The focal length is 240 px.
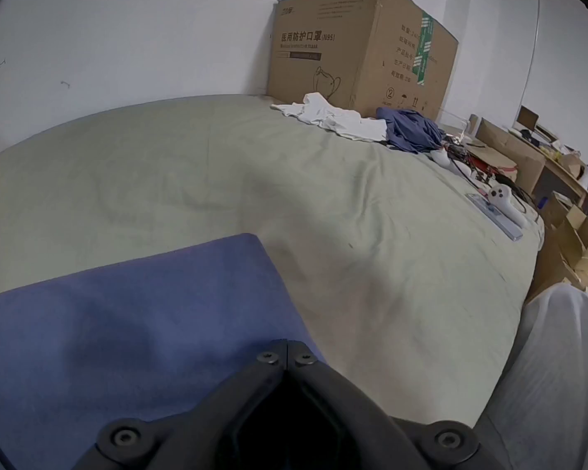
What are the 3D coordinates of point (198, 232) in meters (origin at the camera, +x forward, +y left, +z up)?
(0.213, 0.092, 0.002)

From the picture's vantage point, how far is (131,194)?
0.800 feet

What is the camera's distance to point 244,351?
11.9 centimetres

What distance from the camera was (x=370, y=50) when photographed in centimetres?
50.4

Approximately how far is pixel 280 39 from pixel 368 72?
0.536 meters

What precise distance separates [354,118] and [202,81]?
0.723m

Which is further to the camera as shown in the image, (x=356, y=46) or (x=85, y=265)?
(x=356, y=46)

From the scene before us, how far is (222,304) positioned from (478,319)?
0.237 metres

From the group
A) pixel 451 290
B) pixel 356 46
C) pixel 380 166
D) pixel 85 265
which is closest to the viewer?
pixel 85 265

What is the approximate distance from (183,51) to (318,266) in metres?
1.057

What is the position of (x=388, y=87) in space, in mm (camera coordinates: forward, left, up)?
(615, -302, 471)

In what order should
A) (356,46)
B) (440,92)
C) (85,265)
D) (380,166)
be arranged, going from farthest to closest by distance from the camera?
1. (440,92)
2. (356,46)
3. (380,166)
4. (85,265)

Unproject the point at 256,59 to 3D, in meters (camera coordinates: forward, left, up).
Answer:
(0.895, 0.170, 0.825)

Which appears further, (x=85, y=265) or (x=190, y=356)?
(x=85, y=265)

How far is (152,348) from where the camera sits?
110 millimetres

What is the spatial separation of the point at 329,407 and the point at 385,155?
0.534m

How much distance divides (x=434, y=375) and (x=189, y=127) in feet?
1.940

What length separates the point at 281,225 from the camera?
9.44 inches

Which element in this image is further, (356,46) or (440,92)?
(440,92)

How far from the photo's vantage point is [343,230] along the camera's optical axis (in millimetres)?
248

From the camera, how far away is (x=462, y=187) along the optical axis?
45.5 cm

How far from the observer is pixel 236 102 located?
2.452ft

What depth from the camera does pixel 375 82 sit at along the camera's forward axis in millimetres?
584
